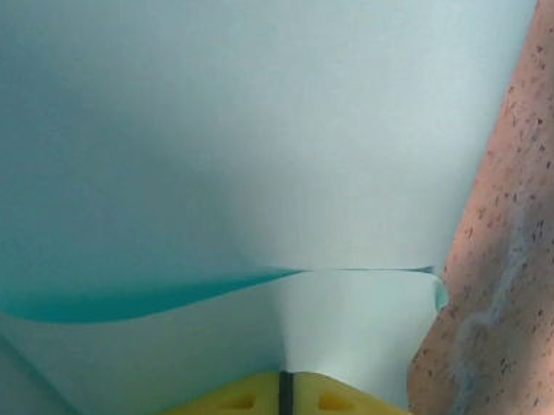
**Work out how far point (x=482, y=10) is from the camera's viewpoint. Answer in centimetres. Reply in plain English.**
That's 10.2 centimetres.

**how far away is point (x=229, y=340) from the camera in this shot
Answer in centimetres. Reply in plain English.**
Close to 8.5 centimetres.

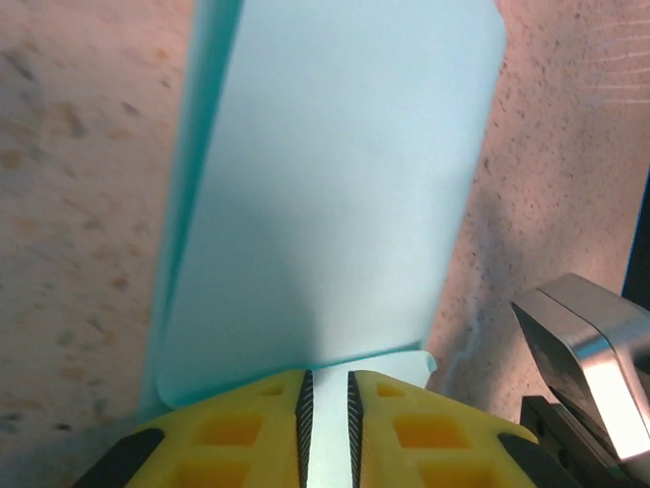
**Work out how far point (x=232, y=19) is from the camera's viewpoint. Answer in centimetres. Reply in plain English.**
That's 6.8 centimetres.

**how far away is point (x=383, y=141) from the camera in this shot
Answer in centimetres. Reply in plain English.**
Close to 10.3 centimetres.

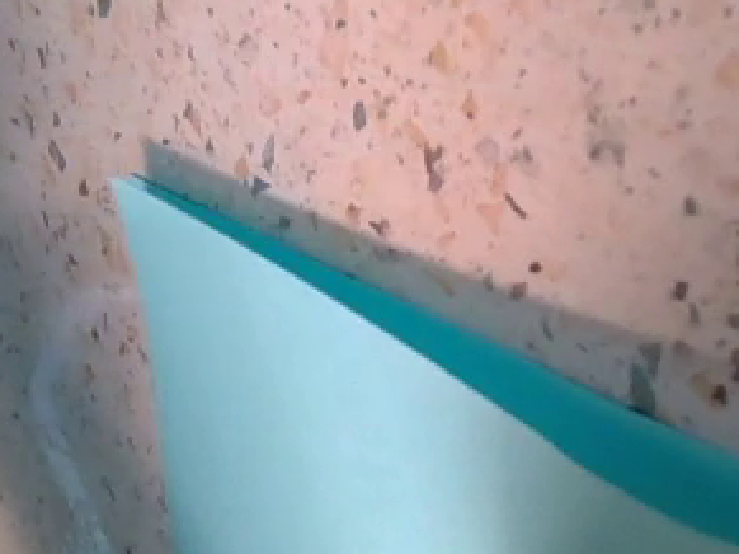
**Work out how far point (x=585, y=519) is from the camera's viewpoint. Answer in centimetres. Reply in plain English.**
That's 7.5 centimetres.

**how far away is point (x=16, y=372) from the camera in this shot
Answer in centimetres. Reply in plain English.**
Close to 18.2 centimetres.

